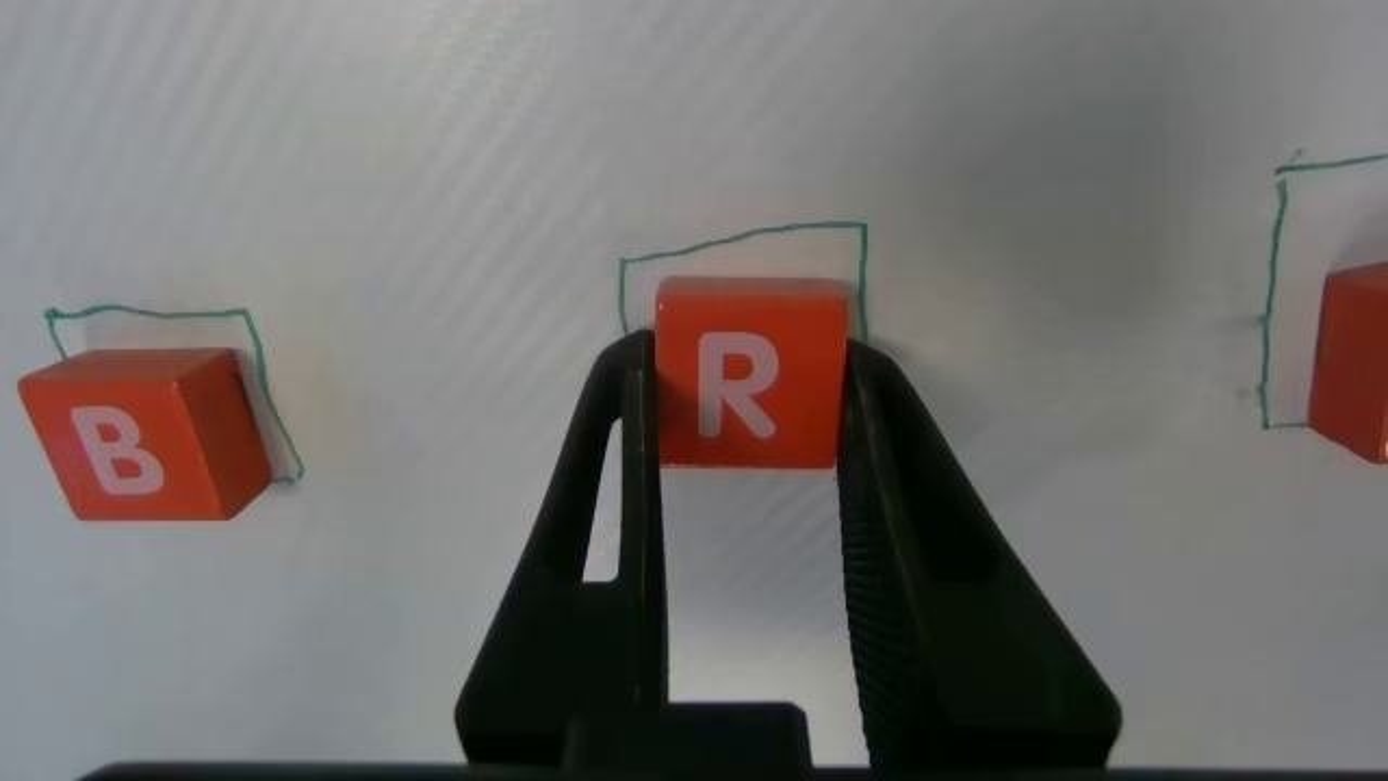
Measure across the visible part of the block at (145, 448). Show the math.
Physical size ≈ 3.1 cm
Opposite edges: (145, 350), (145, 519)
Size in the image = 519 - 350 = 169 px
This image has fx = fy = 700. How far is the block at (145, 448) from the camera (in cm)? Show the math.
Distance from the camera = focal length × physical size / size in the image = 700 × 3.1 / 169 = 12.8 cm
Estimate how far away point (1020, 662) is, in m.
0.068
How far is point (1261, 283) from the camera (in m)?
0.116
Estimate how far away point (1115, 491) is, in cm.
13.3
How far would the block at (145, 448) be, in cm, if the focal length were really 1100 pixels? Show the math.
Distance from the camera = focal length × physical size / size in the image = 1100 × 3.1 / 169 = 20.2 cm
